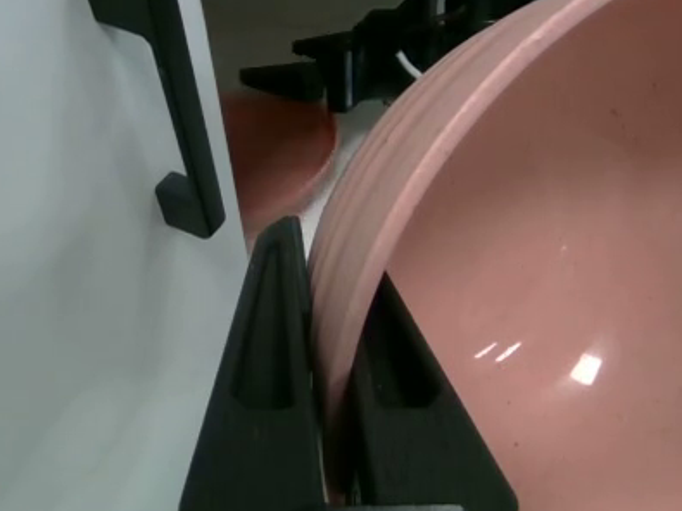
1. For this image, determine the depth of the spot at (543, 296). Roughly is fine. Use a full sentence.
The z-distance from the camera to the spot at (543, 296) is 17 centimeters.
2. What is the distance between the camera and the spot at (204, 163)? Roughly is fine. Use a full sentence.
By my estimate, the spot at (204, 163) is 18 centimeters from the camera.
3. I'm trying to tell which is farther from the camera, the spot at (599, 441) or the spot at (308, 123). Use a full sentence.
Given the spot at (599, 441) and the spot at (308, 123), the farther one from the lens is the spot at (308, 123).
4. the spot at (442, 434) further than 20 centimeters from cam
no
